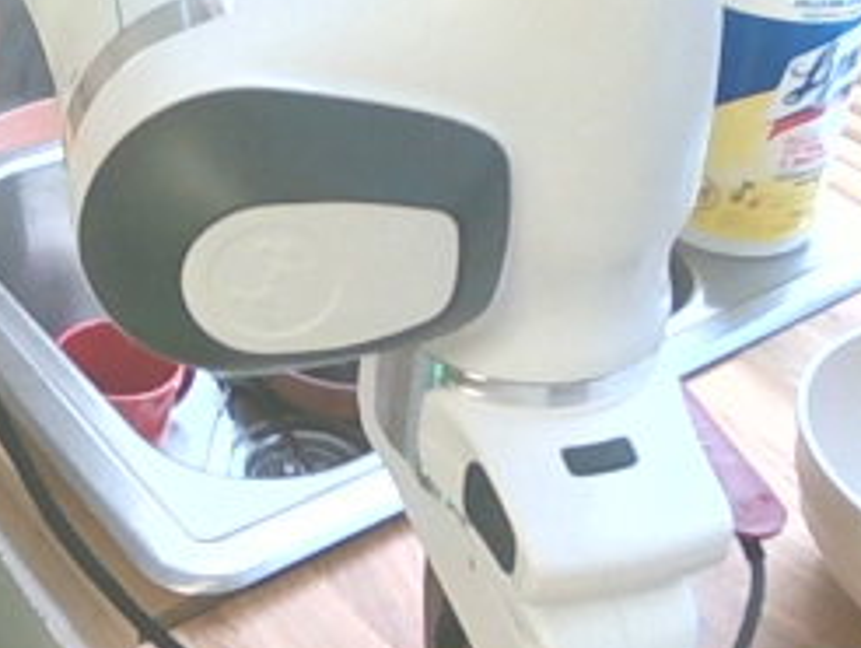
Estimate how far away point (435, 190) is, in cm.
33.5
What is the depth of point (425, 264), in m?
0.347
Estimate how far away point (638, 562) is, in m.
0.378
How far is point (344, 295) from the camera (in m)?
0.348
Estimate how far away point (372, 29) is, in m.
0.337
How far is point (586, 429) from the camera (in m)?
0.398
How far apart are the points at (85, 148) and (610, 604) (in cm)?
19.3
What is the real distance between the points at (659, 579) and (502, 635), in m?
0.069
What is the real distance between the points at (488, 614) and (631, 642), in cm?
6.6
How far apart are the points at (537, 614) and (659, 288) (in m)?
0.099
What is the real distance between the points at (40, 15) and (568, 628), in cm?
24.1
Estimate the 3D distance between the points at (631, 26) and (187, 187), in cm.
11.4
